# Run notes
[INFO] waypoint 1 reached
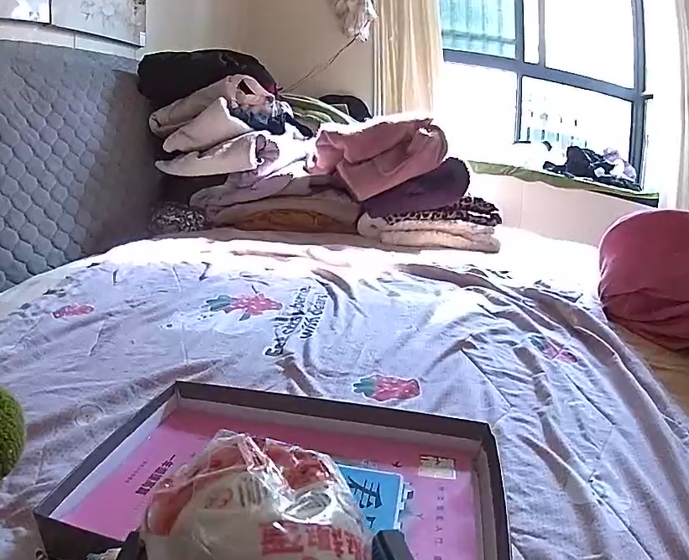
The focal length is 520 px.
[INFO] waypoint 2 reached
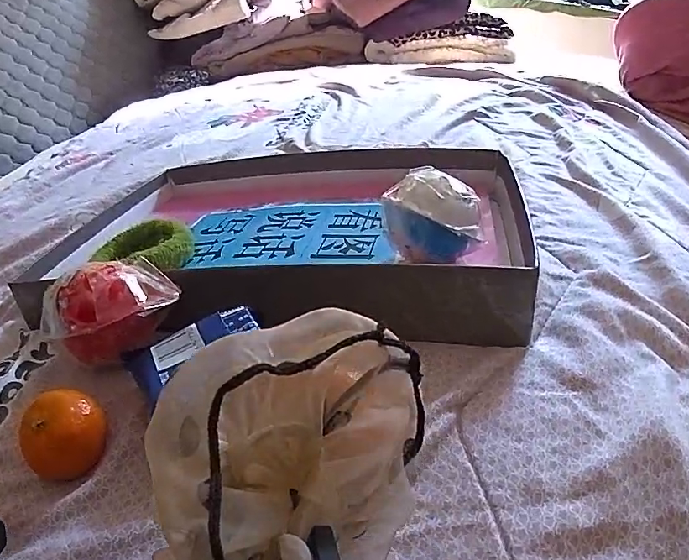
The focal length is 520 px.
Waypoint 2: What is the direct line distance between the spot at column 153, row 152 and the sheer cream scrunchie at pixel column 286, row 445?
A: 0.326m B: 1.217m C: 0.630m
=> C
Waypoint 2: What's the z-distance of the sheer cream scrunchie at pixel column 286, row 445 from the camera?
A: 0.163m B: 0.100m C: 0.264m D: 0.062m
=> B
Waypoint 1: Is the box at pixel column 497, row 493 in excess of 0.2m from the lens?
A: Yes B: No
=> A
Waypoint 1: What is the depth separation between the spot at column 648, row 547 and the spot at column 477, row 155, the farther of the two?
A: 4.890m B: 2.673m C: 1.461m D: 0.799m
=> B
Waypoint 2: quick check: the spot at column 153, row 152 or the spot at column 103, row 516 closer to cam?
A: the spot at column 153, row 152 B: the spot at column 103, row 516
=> B
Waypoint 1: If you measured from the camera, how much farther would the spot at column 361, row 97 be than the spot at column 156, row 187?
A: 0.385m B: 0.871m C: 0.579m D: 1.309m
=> D
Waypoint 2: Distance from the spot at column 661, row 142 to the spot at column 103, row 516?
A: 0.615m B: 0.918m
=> A
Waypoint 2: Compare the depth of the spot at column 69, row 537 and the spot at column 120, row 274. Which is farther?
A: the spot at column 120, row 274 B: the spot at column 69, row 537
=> A
